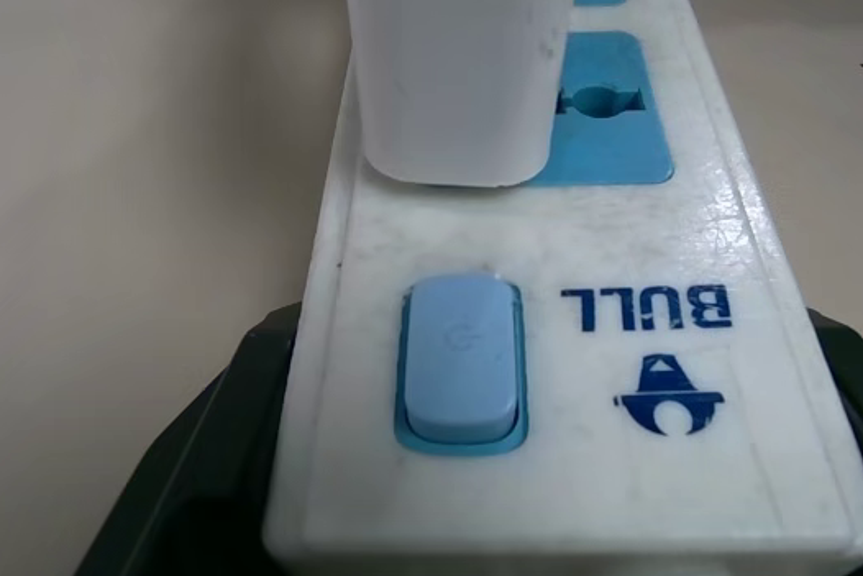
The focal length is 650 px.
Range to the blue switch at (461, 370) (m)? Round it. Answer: Depth: 0.06m.
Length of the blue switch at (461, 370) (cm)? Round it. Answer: It's 2cm long.
